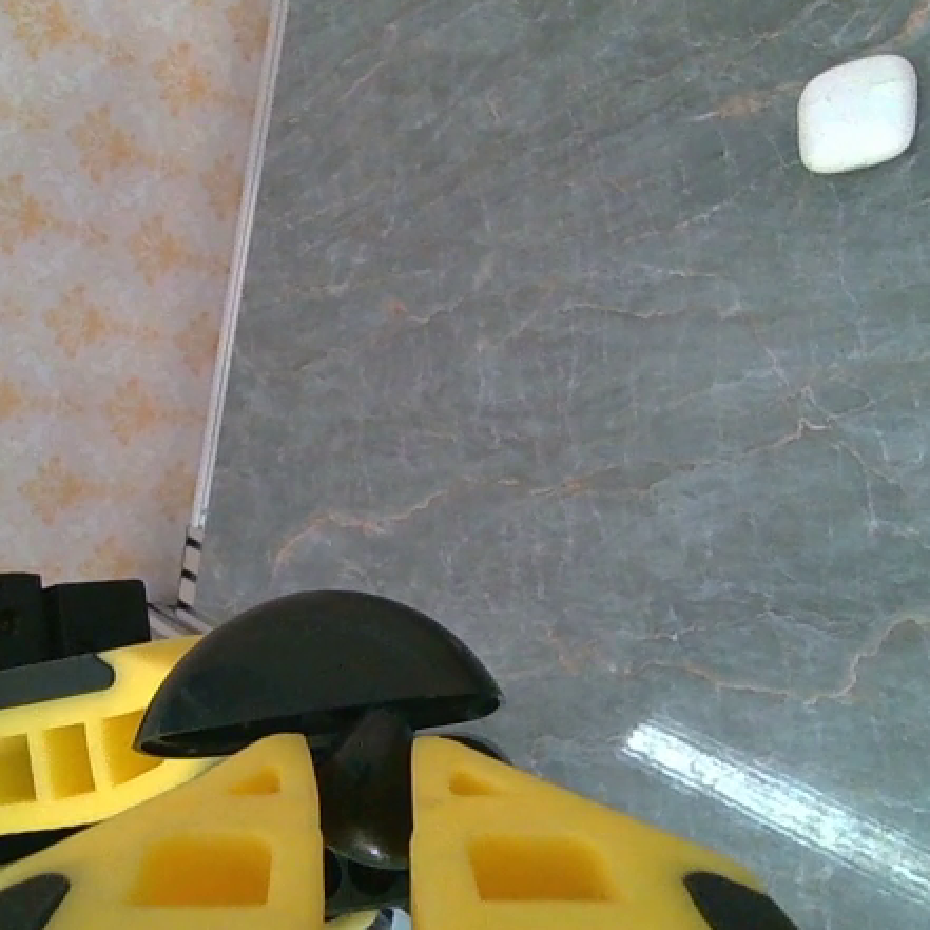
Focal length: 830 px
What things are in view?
Yellow gripper fingers, a black domed object, a small white rounded object, a grey surface, patterned wallpaper.
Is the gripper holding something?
Yes, a black object.
What lateral offset do the fingertips have to make up to be aligned with the charging case located at 859,114 (inches)? Positive means right.
8.3
In the gripper's own coordinates, how far up or down is the charging case located at 859,114 from its approach axis (inches)? Positive means up.
2.2
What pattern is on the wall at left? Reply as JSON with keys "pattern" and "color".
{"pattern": "floral", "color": "orange"}
